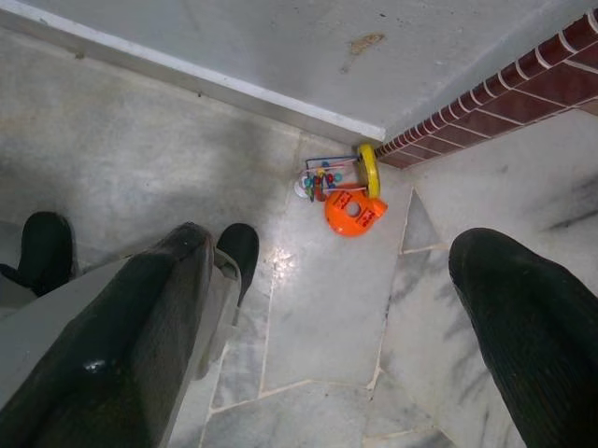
* **measured depth of the spot at pixel [31, 91] (centimetres):** 60.9
* **camera-to-spot at pixel [242, 318] distance (centimetres):** 64.1
* **Euclidean distance the spot at pixel [242, 318] to the spot at pixel [333, 429] (centimetres):** 25.3
* **front-most of the spot at pixel [306, 323], the spot at pixel [446, 95]:** spot at pixel [446, 95]
* **depth to the spot at pixel [24, 212] (centimetres):** 61.0
* **distance camera to the spot at pixel [559, 224] (centimetres):** 67.8
* **the spot at pixel [333, 429] z-depth (centimetres):** 65.8
